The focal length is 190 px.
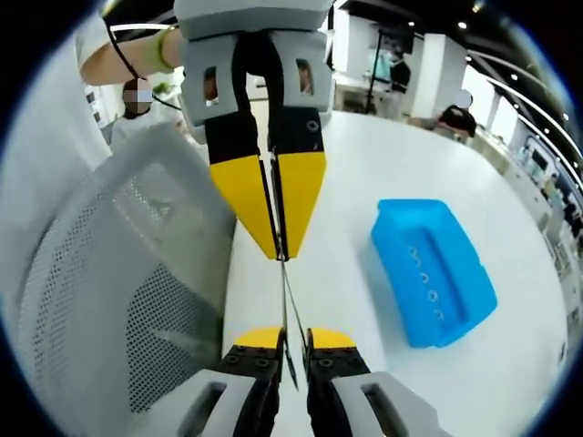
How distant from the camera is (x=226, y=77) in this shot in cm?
6.4

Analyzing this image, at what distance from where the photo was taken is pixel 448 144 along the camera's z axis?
57.1cm

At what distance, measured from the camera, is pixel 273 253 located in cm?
8.3

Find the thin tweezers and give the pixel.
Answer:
[283, 301]

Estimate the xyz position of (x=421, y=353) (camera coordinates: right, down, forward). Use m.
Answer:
(0.135, 0.127, 0.141)

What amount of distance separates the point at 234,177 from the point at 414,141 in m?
0.67

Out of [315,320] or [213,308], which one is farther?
[213,308]

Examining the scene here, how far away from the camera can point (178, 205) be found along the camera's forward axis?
194 millimetres

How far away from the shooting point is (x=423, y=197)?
30.1 centimetres

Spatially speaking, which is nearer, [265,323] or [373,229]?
[265,323]

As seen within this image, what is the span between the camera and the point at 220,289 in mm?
208

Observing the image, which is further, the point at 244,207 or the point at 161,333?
the point at 161,333

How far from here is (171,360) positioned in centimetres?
12.7

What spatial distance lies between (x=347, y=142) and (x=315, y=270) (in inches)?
14.03

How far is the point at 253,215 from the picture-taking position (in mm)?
77

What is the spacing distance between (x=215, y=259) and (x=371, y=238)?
0.20 meters

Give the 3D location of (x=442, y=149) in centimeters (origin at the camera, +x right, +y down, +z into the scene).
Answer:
(54.3, -30.8, 49.9)
